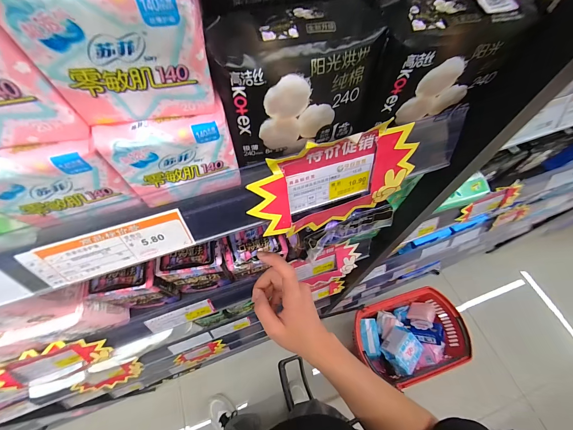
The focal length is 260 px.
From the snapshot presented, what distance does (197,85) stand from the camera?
0.134m

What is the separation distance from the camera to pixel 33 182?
0.143 meters

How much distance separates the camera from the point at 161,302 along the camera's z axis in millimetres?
391

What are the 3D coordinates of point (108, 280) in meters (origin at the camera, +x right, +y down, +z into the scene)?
(-0.216, 0.080, 0.313)

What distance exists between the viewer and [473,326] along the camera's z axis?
65.91 inches

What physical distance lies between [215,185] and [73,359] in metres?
0.412

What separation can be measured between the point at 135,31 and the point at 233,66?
46 millimetres

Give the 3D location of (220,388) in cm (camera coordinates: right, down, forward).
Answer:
(-39.6, 104.8, 155.3)

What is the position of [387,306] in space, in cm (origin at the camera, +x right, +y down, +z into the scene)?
(50.6, 46.1, 129.4)

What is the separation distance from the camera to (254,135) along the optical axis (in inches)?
7.00

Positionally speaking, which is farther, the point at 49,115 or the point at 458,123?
the point at 458,123

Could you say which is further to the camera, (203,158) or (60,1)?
(203,158)

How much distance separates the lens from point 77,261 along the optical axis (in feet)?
0.605

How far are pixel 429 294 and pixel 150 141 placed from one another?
144.7cm

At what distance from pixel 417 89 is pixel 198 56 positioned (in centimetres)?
14.4

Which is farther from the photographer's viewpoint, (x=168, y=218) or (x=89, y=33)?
(x=168, y=218)

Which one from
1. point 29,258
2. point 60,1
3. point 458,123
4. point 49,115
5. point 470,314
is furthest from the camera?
point 470,314

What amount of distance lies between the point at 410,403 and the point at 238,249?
329mm

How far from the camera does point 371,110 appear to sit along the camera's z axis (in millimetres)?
193

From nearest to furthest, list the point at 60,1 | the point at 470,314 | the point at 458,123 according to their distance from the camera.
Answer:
the point at 60,1, the point at 458,123, the point at 470,314

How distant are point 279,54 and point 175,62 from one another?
5.5 centimetres

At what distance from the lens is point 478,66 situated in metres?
0.173

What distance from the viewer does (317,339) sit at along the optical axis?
0.349 m
